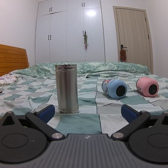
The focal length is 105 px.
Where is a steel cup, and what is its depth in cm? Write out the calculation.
Location: (67, 88)
Edges: (56, 89), (77, 88)
Size in the image = √((77 - 56)² + (89 - 88)²) = 21 px
Physical size ≈ 5.8 cm
Distance = focal length · physical size / size in the image = 105 · 5.8 / 21 = 29.0 cm
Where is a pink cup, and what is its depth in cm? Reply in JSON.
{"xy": [147, 87], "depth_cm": 37.7}
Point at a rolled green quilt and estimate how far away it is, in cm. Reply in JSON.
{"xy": [102, 68], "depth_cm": 113.8}
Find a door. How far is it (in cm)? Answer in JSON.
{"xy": [132, 36], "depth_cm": 217.8}
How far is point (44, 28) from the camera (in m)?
2.268
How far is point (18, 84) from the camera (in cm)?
83.0
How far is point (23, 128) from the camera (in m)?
0.058
